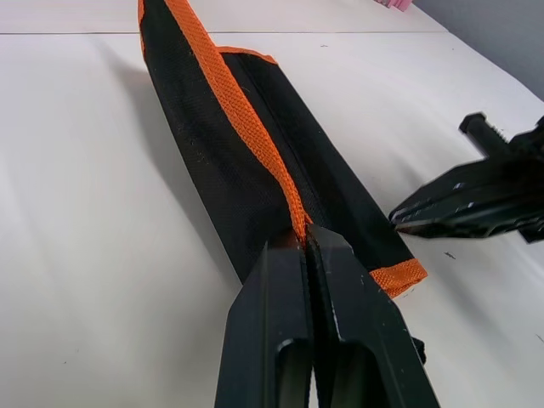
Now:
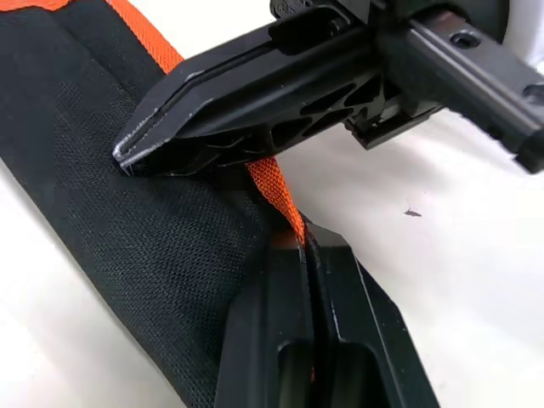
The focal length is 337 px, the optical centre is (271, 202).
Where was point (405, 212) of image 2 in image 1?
[445, 253]
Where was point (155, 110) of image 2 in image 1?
moved
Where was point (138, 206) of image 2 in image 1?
[309, 186]
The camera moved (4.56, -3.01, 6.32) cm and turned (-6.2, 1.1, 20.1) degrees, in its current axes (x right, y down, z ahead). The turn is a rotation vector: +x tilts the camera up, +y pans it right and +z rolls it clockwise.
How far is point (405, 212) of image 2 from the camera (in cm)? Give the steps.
Same point in image 1: (445, 253)
Lens distortion: small
Corrected for the turn = (445, 253) rotated by (6.2, -1.1, -20.1) degrees = (437, 156)
Disparity in y = 156 − 212 = -56 px
Pixels from centre = 156 − 202 = -46 px
Depth = (focal length × move down − pixels from centre × move ahead) / disparity = (337 × (-3.01) − (-46) × 6.32) / (-56) = (-1014.37 − (-290.72)) / (-56) = -723.65 / (-56) = 12.9 cm
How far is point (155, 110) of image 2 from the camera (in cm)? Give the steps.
Same point in image 1: it moved, so can't triangulate
Depth by eye ≈ 8.6 cm
